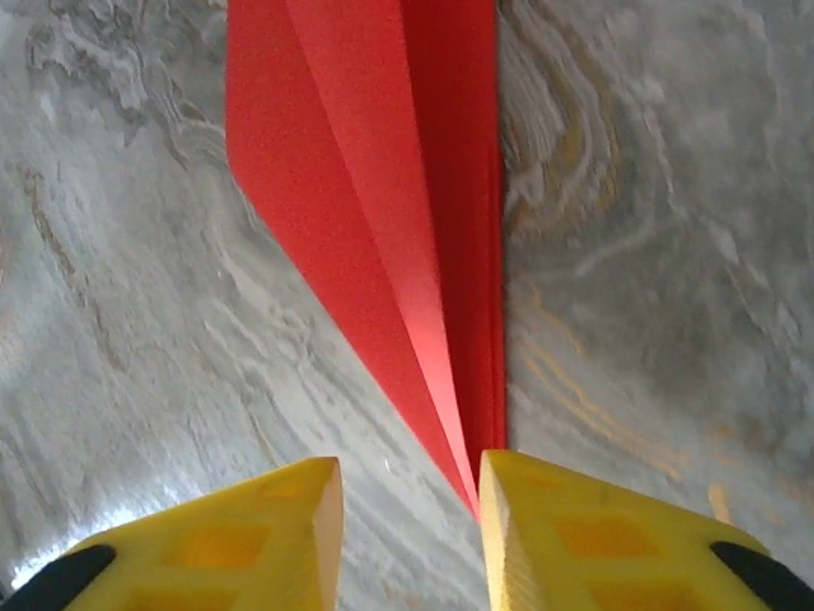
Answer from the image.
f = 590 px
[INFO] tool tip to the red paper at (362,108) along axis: 0.084 metres
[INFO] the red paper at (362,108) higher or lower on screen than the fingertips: higher
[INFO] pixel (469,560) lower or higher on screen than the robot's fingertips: lower
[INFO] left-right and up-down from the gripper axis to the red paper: 0.012 metres left / 0.042 metres up
